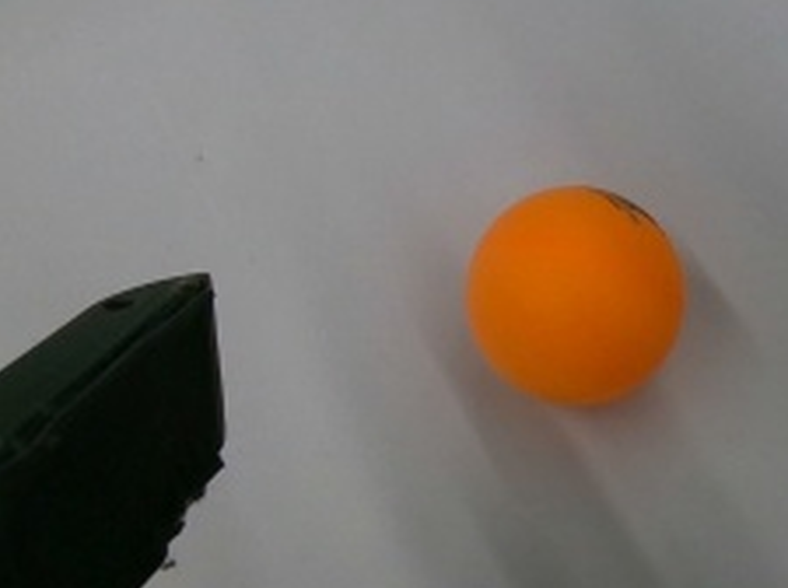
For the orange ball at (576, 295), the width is 3.7 cm.
